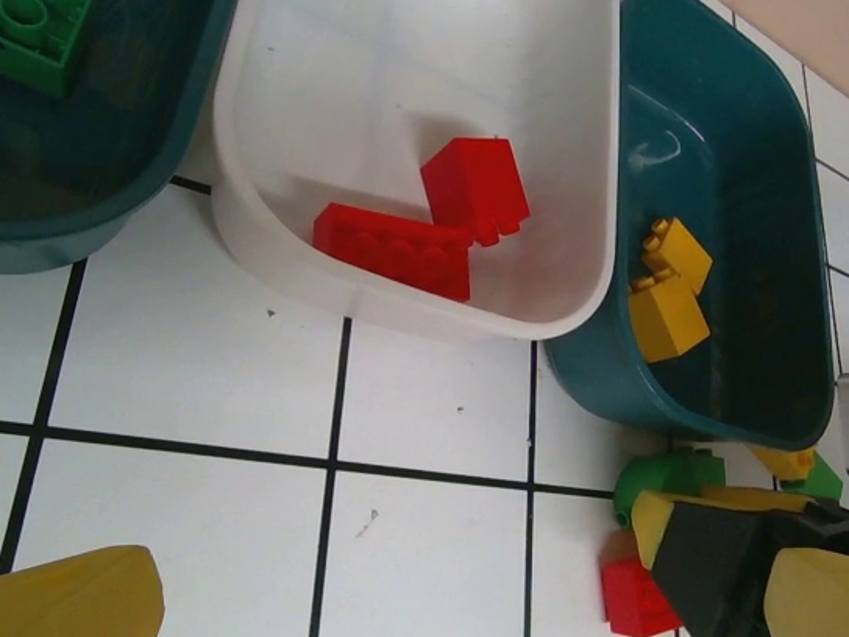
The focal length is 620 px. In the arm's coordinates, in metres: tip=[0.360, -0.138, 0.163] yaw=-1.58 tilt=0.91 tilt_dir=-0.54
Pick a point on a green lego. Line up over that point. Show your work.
Green lego: pixel (13, 28)
Where the gripper would land: (221, 553)
Offset right in the picture ≈ -0.087 m
Offset up in the picture ≈ 0.161 m
Picture right, in the arm's axes = (cos(yaw), sin(yaw)) = (cos(-1.58), sin(-1.58)) = (-0.009, -1.000)
Picture up, in the arm's axes = (-sin(yaw), cos(yaw)) = (1.000, -0.009)
Move = offset right · picture right + offset up · picture up = -0.087 · (-0.009, -1.000) + 0.161 · (1.000, -0.009) = (0.162, 0.086) m
New position = tip + move = (0.360, -0.138) + (0.162, 0.086) = (0.522, -0.052) m
Length of the move = √(0.162² + 0.086²) = 0.183 m
Lined up already (within 0.02 m)? 0.183 ≥ 0.02, so no
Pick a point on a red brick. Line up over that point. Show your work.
Red brick: pixel (637, 601)
Where the gripper would land: (221, 553)
Offset right in the picture ≈ 0.182 m
Offset up in the picture ≈ -0.023 m
Picture right, in the arm's axes = (cos(yaw), sin(yaw)) = (cos(-1.58), sin(-1.58)) = (-0.009, -1.000)
Picture up, in the arm's axes = (-sin(yaw), cos(yaw)) = (1.000, -0.009)
Move = offset right · picture right + offset up · picture up = 0.182 · (-0.009, -1.000) + (-0.023) · (1.000, -0.009) = (-0.025, -0.182) m
New position = tip + move = (0.360, -0.138) + (-0.025, -0.182) = (0.335, -0.320) m
Length of the move = √((-0.025)² + (-0.182)²) = 0.184 m
Lined up already (within 0.02 m)? 0.184 ≥ 0.02, so no
